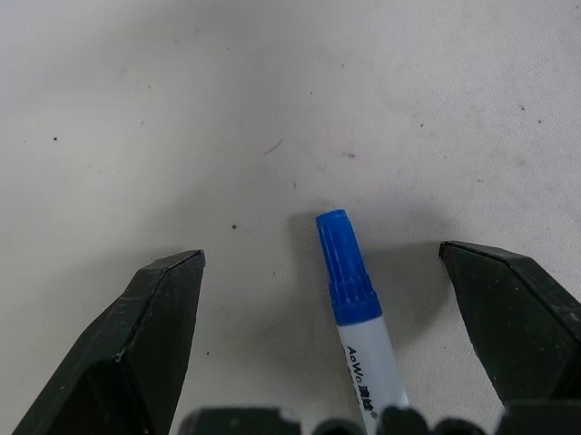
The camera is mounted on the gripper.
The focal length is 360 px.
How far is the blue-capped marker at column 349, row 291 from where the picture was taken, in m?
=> Approximately 0.096 m.
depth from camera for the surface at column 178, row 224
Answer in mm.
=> 118 mm or so.
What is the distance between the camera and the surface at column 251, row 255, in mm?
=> Roughly 113 mm from the viewpoint.
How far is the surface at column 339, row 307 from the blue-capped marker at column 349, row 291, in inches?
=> I'd say 0.2 in.
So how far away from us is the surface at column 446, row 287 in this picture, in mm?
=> Around 104 mm.
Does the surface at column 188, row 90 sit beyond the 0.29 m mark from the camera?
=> no
